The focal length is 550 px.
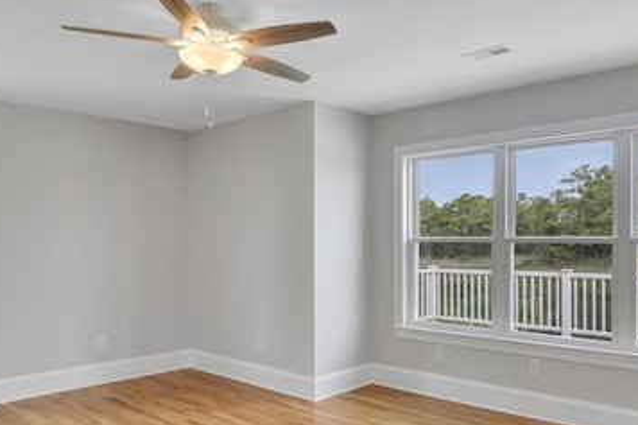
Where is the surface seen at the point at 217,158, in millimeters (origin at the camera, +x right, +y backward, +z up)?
(-1023, -5833, 544)

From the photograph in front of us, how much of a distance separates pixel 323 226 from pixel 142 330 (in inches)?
92.1

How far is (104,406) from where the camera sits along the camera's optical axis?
185 inches

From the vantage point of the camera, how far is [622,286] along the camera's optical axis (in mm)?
3655

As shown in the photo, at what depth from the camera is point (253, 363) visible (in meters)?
5.32

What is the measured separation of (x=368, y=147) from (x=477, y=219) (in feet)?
4.35

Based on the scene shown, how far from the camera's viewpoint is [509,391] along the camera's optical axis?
4.14m

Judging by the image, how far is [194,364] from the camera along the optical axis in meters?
6.00

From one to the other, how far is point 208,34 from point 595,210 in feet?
9.62

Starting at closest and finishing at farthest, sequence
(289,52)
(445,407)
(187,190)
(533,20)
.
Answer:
(533,20) < (289,52) < (445,407) < (187,190)

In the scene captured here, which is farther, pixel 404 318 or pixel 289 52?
pixel 404 318

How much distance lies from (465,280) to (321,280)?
1280mm

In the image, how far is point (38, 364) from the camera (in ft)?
16.7

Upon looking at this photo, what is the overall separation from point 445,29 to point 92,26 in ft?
6.44

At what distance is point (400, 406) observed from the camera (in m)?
4.42

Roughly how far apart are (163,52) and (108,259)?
8.70 ft

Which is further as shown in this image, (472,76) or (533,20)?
(472,76)

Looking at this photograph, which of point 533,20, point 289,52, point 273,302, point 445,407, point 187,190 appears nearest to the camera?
point 533,20

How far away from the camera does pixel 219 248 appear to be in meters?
5.75

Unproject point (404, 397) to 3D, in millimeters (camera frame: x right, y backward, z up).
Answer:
(756, -4683, -1627)

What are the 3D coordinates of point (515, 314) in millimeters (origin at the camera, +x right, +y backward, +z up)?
(1613, -4307, -840)

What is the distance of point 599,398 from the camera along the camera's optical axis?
3.67m

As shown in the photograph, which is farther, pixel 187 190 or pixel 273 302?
pixel 187 190
